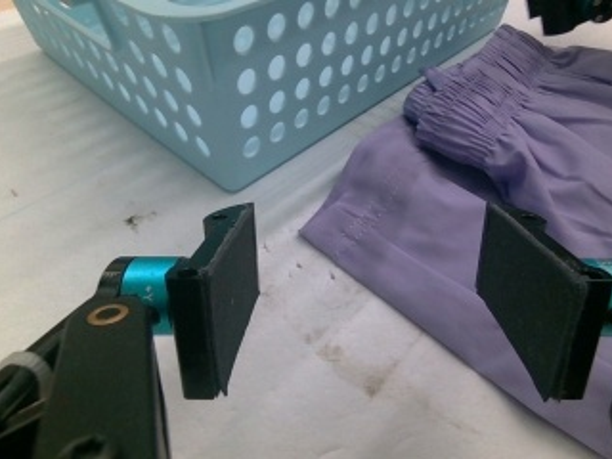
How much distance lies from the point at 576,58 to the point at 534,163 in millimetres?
120

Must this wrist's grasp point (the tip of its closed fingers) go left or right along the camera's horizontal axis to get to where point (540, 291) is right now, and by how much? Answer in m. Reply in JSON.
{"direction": "right", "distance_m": 0.030}

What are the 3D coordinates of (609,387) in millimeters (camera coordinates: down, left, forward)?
(47, -89, 116)

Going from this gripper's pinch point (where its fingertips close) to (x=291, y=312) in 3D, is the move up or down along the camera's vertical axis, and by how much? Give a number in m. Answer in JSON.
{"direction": "down", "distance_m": 0.029}

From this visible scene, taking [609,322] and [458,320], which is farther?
[458,320]

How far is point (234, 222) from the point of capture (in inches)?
3.70

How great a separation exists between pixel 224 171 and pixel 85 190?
67 mm

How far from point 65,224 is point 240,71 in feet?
0.328

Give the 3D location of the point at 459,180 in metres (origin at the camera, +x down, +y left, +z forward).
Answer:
(-0.022, -0.071, 0.185)

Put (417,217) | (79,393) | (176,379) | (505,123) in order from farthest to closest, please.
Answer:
1. (505,123)
2. (417,217)
3. (176,379)
4. (79,393)

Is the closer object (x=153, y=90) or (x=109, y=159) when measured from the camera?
(x=153, y=90)

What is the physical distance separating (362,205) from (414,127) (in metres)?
0.061

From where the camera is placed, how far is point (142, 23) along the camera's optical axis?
0.484 ft

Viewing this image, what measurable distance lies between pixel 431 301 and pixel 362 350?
1.25 inches

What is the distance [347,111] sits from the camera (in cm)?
22.1

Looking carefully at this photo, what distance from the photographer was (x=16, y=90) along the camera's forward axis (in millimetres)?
246

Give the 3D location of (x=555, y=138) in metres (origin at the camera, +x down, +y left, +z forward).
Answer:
(-0.042, -0.115, 0.183)

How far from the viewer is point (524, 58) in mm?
225

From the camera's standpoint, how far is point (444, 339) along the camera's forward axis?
14.5 cm

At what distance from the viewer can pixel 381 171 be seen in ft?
0.585

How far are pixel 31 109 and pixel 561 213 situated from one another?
0.268 metres

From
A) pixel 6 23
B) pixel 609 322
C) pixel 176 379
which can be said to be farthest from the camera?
pixel 6 23

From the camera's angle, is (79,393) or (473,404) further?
(473,404)

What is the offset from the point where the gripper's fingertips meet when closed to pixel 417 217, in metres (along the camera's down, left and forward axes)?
(-0.007, -0.028, 0.054)

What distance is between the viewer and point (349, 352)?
0.143m

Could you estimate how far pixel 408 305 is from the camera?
0.153m

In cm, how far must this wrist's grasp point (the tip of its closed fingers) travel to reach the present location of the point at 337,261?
5.8
